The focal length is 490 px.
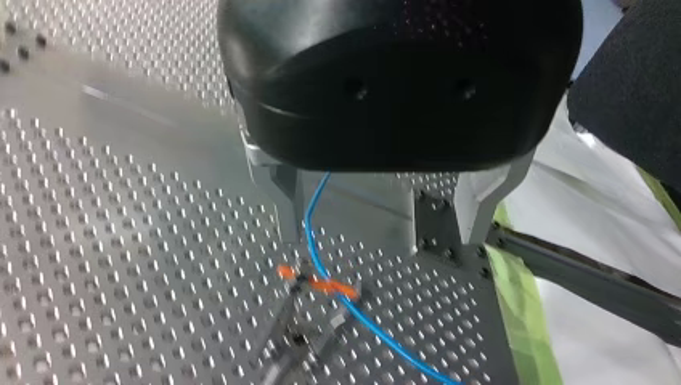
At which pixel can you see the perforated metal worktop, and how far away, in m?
(121, 265), 0.349 m

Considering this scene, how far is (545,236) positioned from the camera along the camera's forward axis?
0.617 m

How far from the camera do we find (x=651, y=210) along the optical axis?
32.41 inches

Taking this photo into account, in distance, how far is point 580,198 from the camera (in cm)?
74.3

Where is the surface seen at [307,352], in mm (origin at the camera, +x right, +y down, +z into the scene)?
(-28, 106, 358)

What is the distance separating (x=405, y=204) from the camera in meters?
0.544

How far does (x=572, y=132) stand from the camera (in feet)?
3.283

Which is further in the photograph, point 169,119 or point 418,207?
point 418,207

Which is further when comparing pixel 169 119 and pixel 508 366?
pixel 169 119

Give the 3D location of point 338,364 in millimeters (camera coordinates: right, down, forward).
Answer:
(-6, 117, 362)

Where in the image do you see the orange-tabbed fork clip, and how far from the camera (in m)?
[336, 287], 0.410 m

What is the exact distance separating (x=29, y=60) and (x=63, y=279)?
25.9 centimetres

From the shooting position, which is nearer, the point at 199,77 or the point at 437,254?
the point at 437,254

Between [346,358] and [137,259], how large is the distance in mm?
171

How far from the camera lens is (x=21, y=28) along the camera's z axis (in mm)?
492

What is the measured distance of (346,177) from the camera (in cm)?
53.6

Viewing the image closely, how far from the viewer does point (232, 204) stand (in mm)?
435

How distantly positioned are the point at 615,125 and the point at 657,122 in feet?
0.262

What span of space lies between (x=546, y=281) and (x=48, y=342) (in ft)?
1.520
